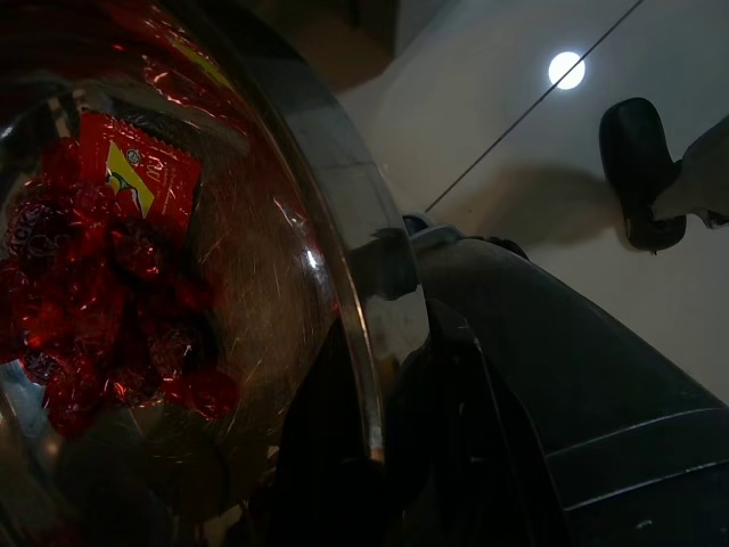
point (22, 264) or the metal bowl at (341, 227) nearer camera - the metal bowl at (341, 227)
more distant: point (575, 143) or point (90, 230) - point (575, 143)
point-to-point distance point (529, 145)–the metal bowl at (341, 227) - 606 mm
